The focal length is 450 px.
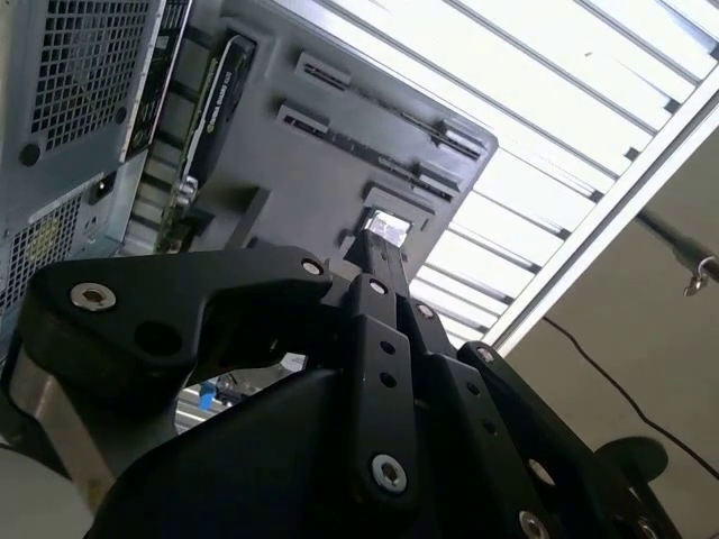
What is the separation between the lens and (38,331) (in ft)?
0.21

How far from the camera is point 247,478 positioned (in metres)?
0.06

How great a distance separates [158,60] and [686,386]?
1.86 m

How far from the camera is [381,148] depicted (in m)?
0.33

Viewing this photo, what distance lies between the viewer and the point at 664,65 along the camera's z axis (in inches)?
12.24

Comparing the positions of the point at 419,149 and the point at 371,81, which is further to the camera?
the point at 419,149

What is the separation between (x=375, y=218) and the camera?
35.2cm

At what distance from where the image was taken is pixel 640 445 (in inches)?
67.26

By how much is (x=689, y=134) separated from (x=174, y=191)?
0.37 metres

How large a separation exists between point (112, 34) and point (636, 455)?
212.9cm

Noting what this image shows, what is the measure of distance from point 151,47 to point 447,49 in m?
0.19

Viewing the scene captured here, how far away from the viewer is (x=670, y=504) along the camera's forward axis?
6.271 ft

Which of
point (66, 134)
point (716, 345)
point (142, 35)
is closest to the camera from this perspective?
point (66, 134)

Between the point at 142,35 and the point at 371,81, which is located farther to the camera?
the point at 371,81

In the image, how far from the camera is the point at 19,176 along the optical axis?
0.628ft

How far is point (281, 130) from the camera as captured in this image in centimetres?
32.8

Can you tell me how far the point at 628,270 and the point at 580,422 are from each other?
697 mm

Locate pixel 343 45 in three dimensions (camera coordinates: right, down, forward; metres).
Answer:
(-0.011, -0.155, 0.307)

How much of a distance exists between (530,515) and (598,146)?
345mm

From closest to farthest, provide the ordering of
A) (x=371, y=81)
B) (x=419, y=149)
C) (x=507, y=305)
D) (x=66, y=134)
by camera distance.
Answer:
(x=66, y=134), (x=371, y=81), (x=419, y=149), (x=507, y=305)

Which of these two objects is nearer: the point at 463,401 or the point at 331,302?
the point at 463,401

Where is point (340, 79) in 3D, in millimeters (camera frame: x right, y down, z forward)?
(-12, -129, 300)

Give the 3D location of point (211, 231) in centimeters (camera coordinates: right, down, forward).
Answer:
(-12.4, -3.1, 37.4)
